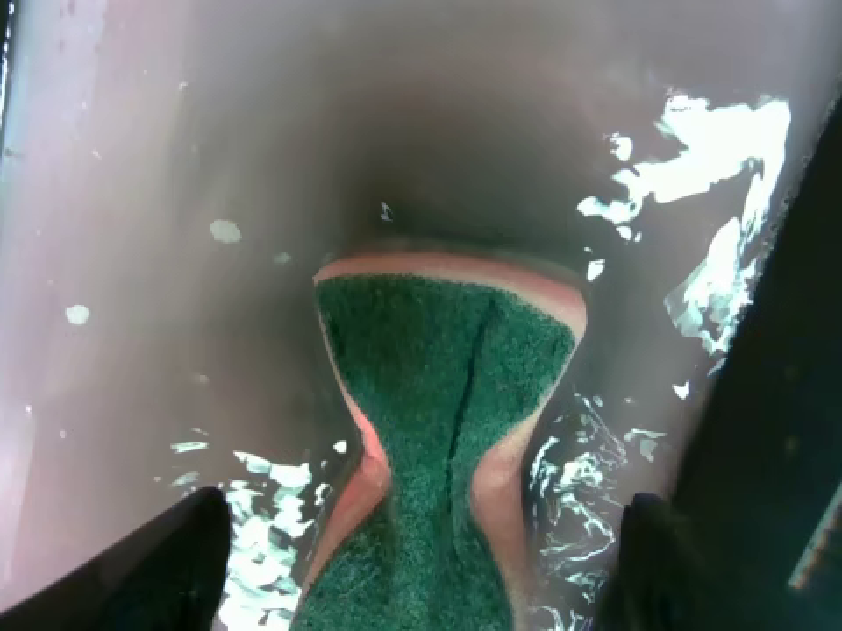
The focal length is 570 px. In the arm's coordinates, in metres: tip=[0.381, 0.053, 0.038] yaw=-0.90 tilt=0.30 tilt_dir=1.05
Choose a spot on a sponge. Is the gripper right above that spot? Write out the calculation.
Sponge: at (451, 404)
Spot straight below the gripper: (422, 510)
Offset right in the picture ≈ 0.004 m
Offset up in the picture ≈ 0.018 m
Picture right, in the arm's axes = (cos(yaw), sin(yaw)) = (cos(-0.90), sin(-0.90)) = (0.622, -0.783)
Picture up, in the arm's axes = (-sin(yaw), cos(yaw)) = (0.783, 0.622)
Move = offset right * picture right + offset up * picture up = 0.004 * (0.622, -0.783) + 0.018 * (0.783, 0.622) = (0.017, 0.008) m
Target = tip + move = (0.381, 0.053) + (0.017, 0.008) = (0.398, 0.061) m
Distance to move = sqrt(0.017^2 + 0.008^2) = 0.019 m
Lined up (within 0.02 m)? 0.019 < 0.02, so yes
